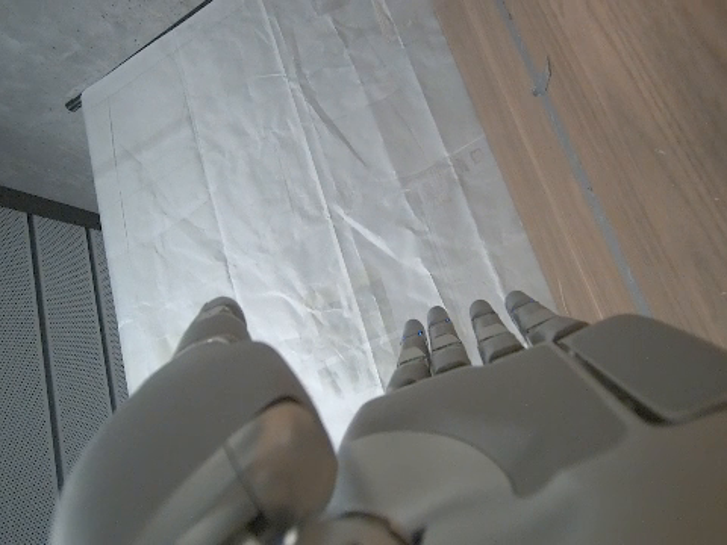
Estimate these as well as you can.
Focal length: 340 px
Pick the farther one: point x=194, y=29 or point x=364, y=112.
Point x=194, y=29

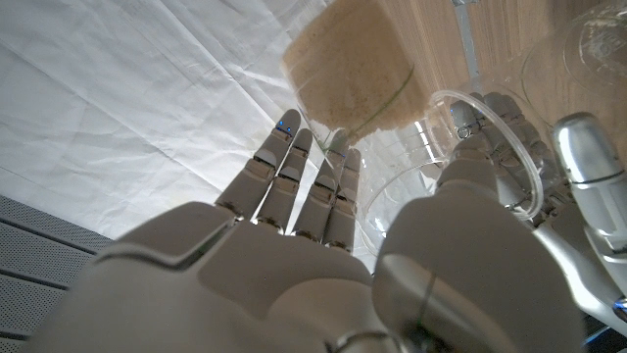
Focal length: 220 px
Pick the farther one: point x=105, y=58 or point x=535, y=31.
Point x=105, y=58

